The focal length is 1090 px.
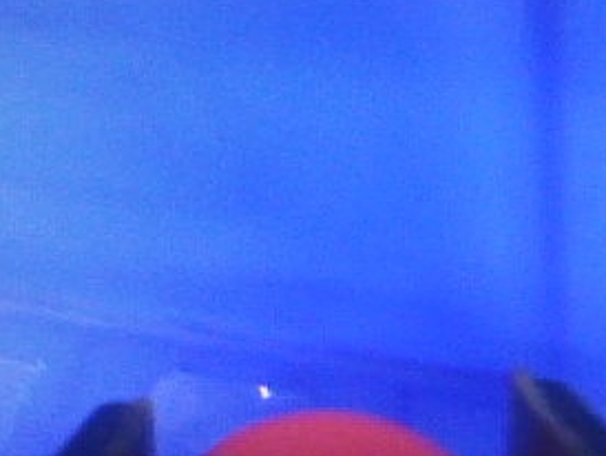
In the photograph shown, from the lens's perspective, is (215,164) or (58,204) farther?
(58,204)

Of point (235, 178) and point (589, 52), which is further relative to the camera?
point (235, 178)

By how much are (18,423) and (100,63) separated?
0.10 metres

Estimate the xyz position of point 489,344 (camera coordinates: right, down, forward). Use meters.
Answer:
(0.032, 0.020, 0.186)

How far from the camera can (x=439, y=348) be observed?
19.3 cm

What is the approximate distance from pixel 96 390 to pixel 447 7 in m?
0.13

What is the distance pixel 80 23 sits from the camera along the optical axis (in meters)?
0.13

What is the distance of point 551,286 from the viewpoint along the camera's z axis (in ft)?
0.52

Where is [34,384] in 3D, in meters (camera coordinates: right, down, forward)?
(-0.053, 0.031, 0.217)

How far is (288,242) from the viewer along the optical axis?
16.9 centimetres

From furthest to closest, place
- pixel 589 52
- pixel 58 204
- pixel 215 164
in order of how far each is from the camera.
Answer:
pixel 58 204
pixel 215 164
pixel 589 52

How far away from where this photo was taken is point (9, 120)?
155 millimetres

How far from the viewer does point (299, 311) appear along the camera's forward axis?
0.633 feet

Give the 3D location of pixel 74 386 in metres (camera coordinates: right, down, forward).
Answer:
(-0.045, 0.031, 0.215)

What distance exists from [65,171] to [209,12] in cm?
5.5

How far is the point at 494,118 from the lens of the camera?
0.12 m

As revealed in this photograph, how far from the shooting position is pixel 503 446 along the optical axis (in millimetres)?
192

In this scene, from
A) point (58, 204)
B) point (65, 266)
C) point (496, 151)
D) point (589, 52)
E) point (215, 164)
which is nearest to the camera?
point (589, 52)

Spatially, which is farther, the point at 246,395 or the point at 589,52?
the point at 246,395

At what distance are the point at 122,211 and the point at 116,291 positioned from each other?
37mm

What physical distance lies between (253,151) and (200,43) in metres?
0.02

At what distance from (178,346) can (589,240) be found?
9.5 centimetres

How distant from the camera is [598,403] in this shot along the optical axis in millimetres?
193
